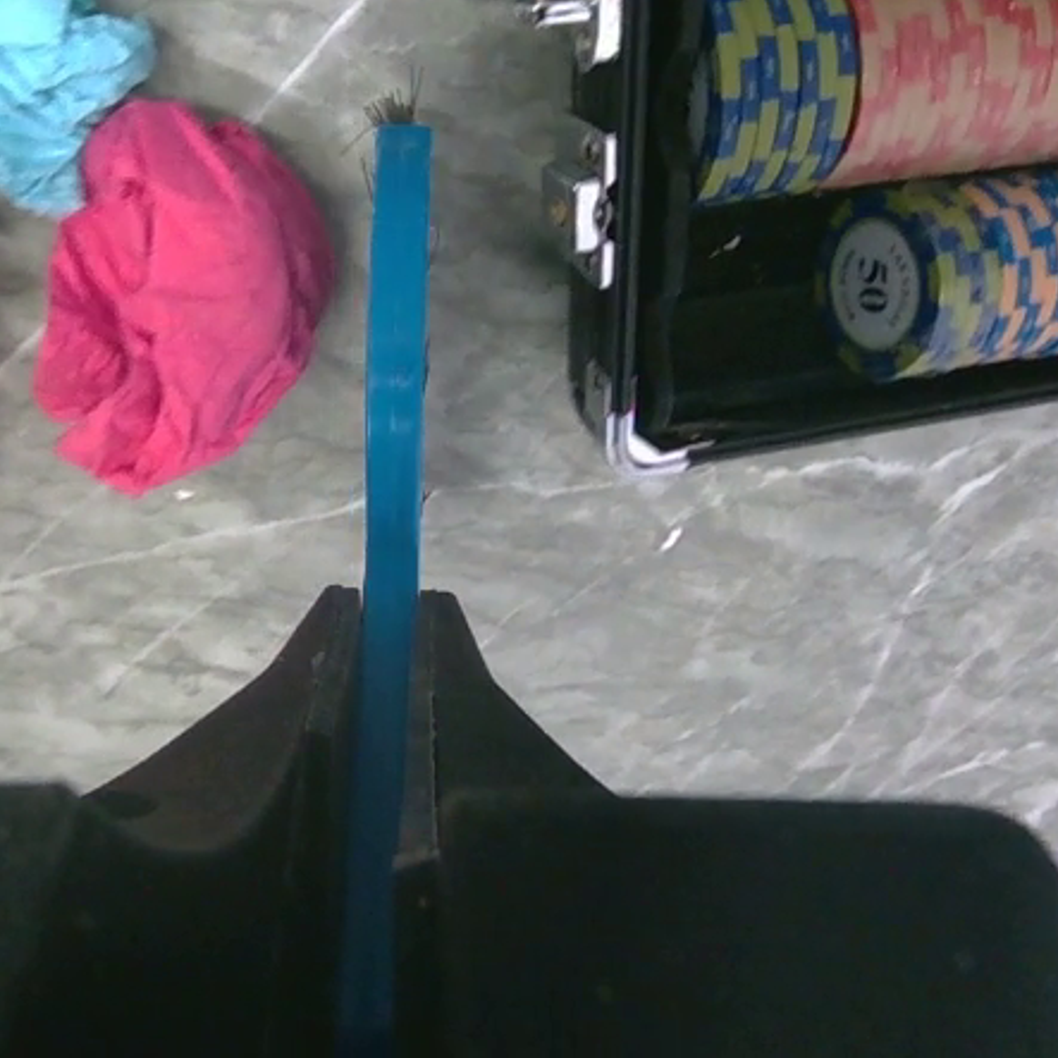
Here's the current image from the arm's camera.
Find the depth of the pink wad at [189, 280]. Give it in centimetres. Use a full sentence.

From the look of it, the pink wad at [189, 280] is 18.0 cm from the camera.

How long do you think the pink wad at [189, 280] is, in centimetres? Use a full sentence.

Measured along its longest side, the pink wad at [189, 280] is about 7.2 cm.

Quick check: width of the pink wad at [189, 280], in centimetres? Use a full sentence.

A gripper closing on the pink wad at [189, 280] needs an opening of about 5.1 cm.

